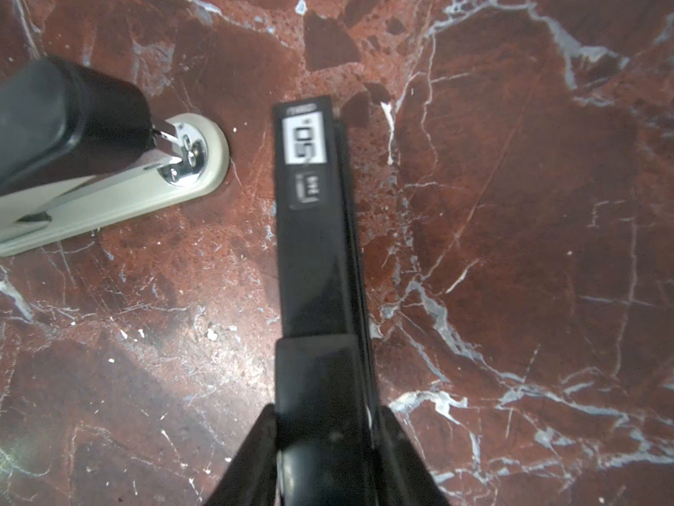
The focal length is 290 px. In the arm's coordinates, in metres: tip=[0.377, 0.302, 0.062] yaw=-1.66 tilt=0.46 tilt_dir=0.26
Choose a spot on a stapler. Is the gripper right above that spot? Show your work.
Stapler: at (65, 160)
Spot straight below the gripper: (320, 418)
Error right in the image ~ -0.079 m
Error up in the image ~ 0.078 m
Image right, in the arm's axes = (cos(yaw), sin(yaw)) = (cos(-1.66), sin(-1.66)) = (-0.089, -0.996)
Image up, in the arm's axes = (-sin(yaw), cos(yaw)) = (0.996, -0.089)
Move = error right * image right + error up * image up = -0.079 * (-0.089, -0.996) + 0.078 * (0.996, -0.089) = (0.085, 0.072) m
New position = tip + move = (0.377, 0.302) + (0.085, 0.072) = (0.462, 0.374) m
Distance to move = sqrt(0.085**2 + 0.072**2) = 0.111 m
Lined up (within 0.02 m)? 0.111 >= 0.02, so no
